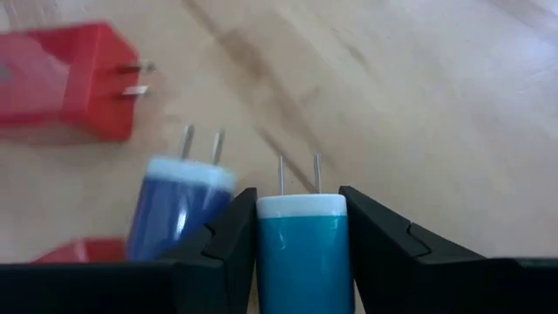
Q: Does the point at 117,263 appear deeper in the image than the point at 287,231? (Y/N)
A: N
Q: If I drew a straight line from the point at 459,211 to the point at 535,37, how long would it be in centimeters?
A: 8.4 centimeters
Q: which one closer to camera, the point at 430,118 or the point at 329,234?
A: The point at 329,234
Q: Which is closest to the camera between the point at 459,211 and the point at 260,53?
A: The point at 459,211
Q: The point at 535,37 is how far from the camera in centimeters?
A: 12.1 centimeters
